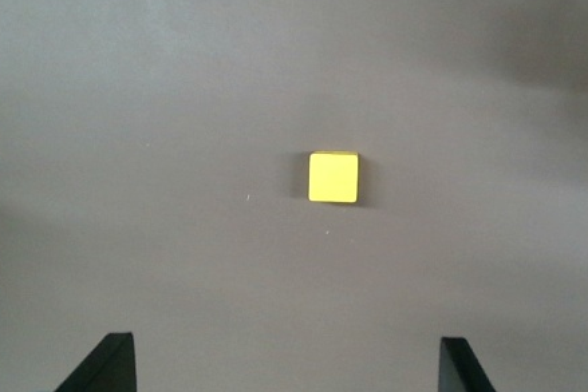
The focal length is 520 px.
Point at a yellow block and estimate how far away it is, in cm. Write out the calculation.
Location: (332, 171)
Edge pixels: (332, 201), (334, 151)
Size in the image = sqrt((334 - 332)^2 + (201 - 151)^2) = 50 px
True size ≈ 5.1 cm
Depth = focal length * true size / size in the image = 520 * 5.1 / 50 = 53.0 cm
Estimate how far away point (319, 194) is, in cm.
53.4
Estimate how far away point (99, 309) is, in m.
0.611
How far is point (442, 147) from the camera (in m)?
0.573
